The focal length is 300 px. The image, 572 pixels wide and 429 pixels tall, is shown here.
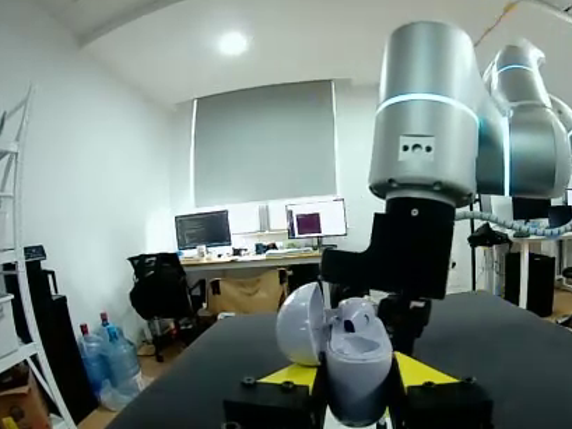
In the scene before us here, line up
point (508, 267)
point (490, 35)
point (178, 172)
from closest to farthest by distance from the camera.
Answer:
point (490, 35), point (508, 267), point (178, 172)

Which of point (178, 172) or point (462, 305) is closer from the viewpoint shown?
point (462, 305)

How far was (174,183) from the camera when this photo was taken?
10.439 ft

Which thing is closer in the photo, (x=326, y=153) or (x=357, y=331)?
(x=357, y=331)

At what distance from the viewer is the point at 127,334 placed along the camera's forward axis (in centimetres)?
219.2

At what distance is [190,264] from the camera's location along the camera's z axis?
241.1 cm

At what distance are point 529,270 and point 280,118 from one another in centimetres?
281.1

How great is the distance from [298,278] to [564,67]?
3.49 metres

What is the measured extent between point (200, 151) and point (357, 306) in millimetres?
3267

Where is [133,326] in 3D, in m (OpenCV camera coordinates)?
(-1.449, 0.938, 2.297)

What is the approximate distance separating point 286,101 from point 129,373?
280.7 cm

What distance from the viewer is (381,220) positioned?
0.744ft

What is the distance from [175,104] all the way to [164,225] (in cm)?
142.1

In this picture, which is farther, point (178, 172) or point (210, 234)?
point (178, 172)

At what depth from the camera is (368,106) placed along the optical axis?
9.387ft

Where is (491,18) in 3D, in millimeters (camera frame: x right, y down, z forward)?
(1452, -1637, 1516)

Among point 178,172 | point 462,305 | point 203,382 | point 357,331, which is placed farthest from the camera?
point 178,172

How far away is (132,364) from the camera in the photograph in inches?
58.07

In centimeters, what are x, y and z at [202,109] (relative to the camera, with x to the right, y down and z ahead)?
(-101.2, -120.0, 317.0)

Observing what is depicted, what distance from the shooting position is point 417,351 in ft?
1.23

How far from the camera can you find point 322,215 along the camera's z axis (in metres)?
2.69

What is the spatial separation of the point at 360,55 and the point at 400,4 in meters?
0.79

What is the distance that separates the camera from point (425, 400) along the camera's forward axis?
2.52 inches
